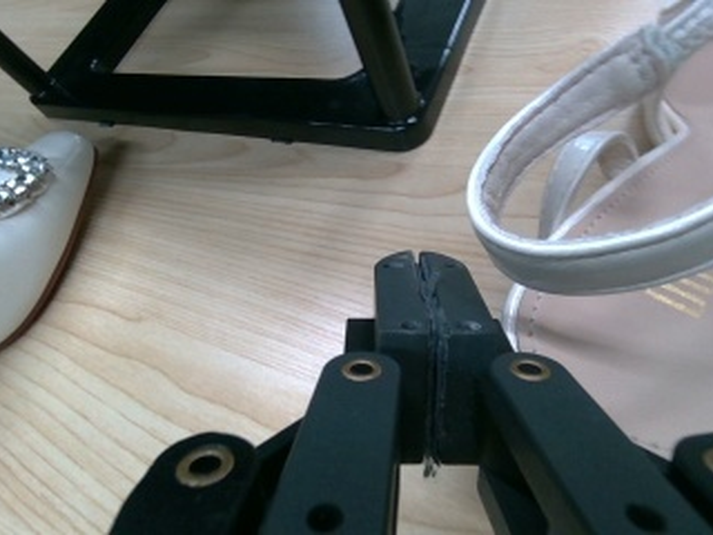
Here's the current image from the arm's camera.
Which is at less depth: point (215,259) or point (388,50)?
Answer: Point (388,50)
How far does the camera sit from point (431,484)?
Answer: About 0.14 m
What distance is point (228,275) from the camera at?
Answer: About 0.21 m
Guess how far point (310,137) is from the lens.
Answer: About 0.22 m
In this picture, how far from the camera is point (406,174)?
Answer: About 0.20 m
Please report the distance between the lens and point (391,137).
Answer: About 0.20 m
